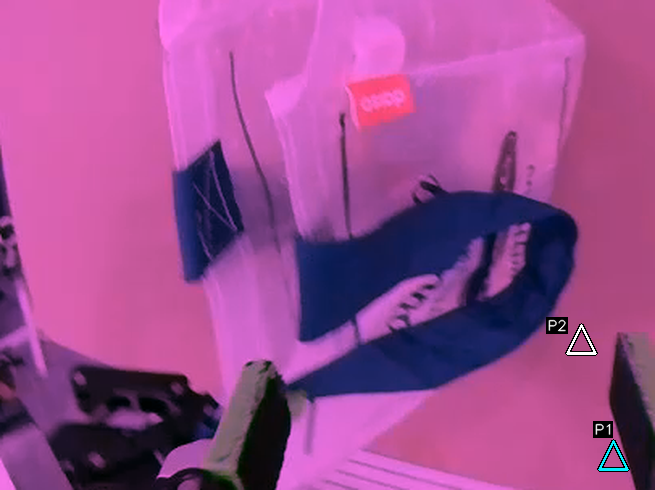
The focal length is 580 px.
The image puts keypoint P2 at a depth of 45 centimetres.
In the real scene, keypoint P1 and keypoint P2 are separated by 13 centimetres, point to point.
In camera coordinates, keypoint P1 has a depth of 47 centimetres.
